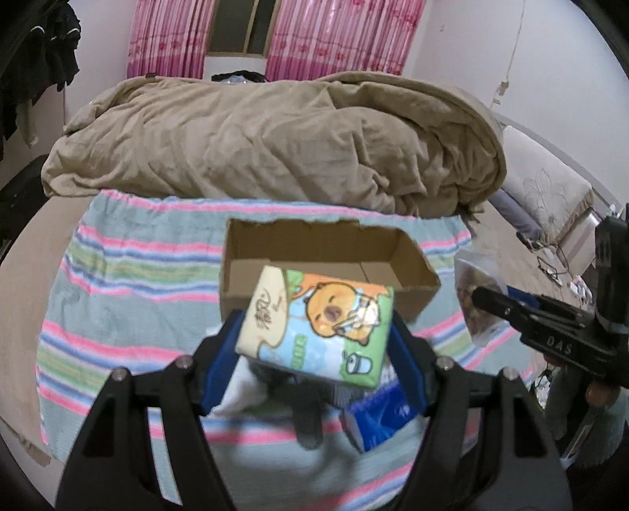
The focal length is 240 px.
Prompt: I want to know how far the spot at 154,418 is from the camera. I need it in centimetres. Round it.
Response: 15 centimetres

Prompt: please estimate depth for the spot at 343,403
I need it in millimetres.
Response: 195 millimetres

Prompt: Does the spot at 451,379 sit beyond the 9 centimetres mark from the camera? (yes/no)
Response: no

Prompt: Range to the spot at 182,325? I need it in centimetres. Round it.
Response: 23 centimetres

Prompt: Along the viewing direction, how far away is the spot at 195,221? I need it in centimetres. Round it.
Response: 35 centimetres

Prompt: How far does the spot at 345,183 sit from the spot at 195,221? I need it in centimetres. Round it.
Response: 27 centimetres

